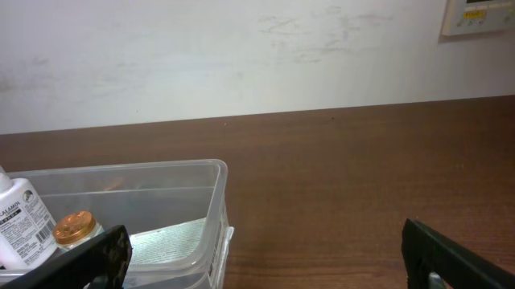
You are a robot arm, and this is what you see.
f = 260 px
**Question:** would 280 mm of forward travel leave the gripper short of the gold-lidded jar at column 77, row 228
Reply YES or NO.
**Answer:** NO

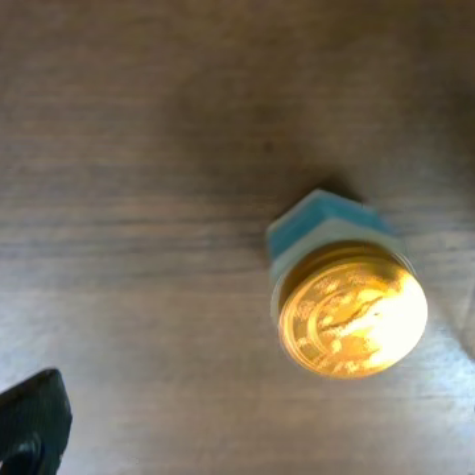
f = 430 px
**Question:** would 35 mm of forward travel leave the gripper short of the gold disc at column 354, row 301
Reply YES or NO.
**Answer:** NO

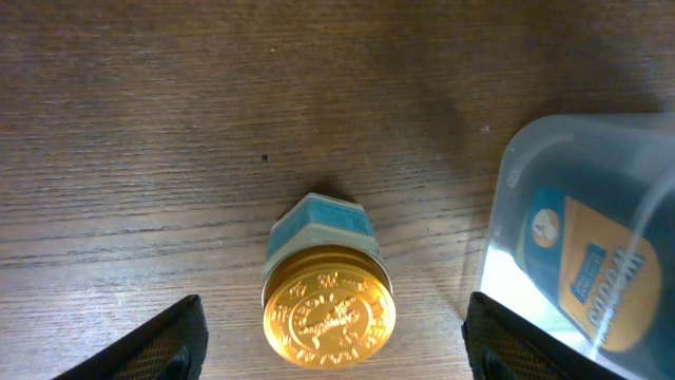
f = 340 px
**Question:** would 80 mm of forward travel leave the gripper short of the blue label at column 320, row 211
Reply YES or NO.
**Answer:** NO

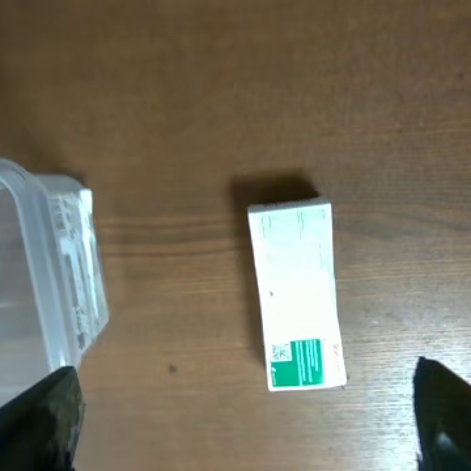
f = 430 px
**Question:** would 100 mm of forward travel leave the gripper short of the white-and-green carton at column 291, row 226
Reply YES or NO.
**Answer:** YES

